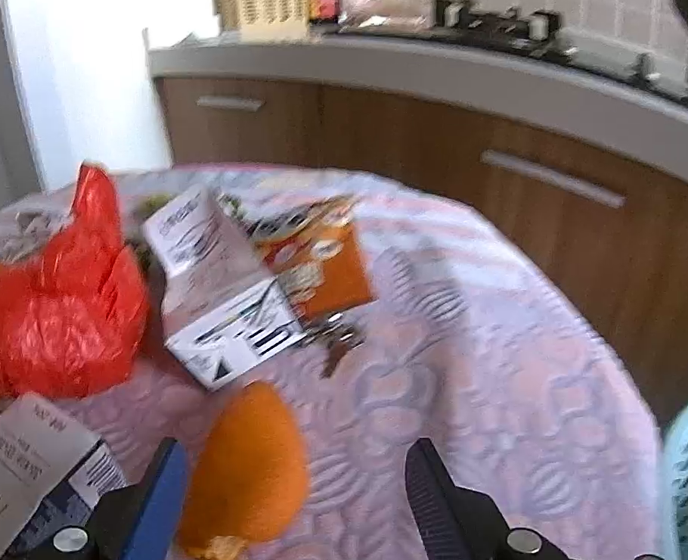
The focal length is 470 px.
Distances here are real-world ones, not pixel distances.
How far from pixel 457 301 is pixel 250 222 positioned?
0.517 ft

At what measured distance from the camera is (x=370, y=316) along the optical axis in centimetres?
25.7

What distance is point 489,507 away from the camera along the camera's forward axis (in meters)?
0.087

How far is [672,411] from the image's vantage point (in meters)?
0.399

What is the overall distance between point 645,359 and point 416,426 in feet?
1.157

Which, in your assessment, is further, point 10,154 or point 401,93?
point 10,154

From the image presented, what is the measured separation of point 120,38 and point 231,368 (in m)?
0.733

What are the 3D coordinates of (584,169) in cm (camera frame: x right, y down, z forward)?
(22.0, -10.6, 38.2)

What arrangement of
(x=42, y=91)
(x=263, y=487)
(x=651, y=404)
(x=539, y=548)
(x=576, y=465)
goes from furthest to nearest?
(x=42, y=91), (x=651, y=404), (x=576, y=465), (x=263, y=487), (x=539, y=548)

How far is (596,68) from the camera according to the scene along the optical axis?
394 millimetres

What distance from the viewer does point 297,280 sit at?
24.2 cm

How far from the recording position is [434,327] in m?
0.246

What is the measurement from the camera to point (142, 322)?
21.1cm

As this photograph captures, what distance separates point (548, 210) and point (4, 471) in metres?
0.463

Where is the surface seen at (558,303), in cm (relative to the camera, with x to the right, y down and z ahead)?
(13.5, 1.2, 27.3)

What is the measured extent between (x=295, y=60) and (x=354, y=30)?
0.318 feet

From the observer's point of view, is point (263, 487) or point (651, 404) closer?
point (263, 487)

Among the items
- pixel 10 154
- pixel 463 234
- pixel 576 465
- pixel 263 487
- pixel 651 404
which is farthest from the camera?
pixel 10 154

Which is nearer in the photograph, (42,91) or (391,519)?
(391,519)

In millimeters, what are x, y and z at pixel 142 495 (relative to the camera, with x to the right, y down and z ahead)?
(-40, 42, 80)

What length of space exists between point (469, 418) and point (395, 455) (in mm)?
39

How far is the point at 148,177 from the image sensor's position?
0.416m

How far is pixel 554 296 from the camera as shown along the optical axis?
0.916 ft
